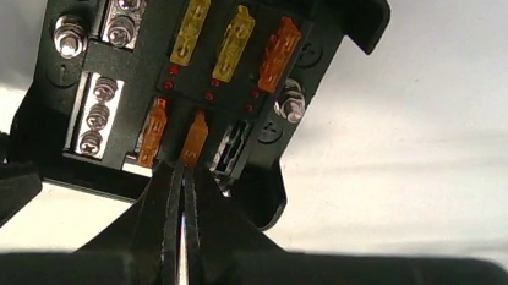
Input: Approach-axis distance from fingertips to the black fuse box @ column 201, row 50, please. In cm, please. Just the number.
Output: 1.2
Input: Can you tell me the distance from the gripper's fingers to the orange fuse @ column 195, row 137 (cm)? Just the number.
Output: 1.9
